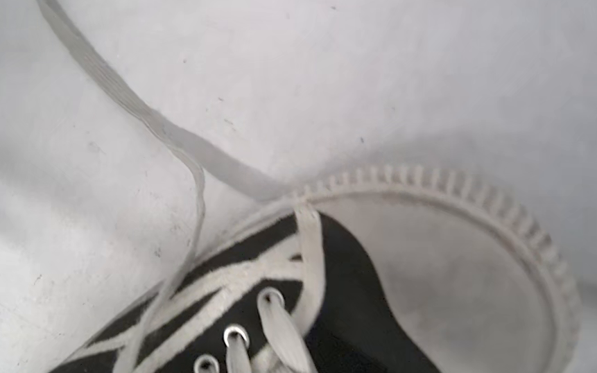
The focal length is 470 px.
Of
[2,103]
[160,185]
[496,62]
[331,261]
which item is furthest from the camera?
[2,103]

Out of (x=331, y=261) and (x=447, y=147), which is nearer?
(x=331, y=261)

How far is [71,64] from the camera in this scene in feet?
0.72

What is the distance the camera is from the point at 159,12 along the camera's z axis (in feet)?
0.69

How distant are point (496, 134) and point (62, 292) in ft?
0.65

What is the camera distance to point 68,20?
222 millimetres

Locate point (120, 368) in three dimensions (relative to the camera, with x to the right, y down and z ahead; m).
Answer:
(-0.057, 0.054, 0.139)

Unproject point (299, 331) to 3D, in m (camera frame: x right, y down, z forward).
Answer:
(-0.001, 0.039, 0.136)

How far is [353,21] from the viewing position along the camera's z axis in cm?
19.4

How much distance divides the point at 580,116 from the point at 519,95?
0.063 feet

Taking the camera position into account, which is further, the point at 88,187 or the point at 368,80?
the point at 88,187

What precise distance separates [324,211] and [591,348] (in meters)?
0.10

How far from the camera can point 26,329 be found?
0.21 m

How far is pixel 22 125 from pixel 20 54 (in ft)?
0.12

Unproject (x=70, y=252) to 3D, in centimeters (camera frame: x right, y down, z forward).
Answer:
(-11.3, 3.0, 21.3)

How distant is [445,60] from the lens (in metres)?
0.19

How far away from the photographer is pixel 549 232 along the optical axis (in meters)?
0.18

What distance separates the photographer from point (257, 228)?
0.511 feet

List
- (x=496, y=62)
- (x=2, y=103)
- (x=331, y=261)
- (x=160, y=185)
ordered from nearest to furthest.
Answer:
(x=331, y=261)
(x=496, y=62)
(x=160, y=185)
(x=2, y=103)

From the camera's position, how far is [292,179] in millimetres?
193

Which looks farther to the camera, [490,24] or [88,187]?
[88,187]

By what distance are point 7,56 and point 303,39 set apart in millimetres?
161

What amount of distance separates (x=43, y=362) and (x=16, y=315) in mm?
27
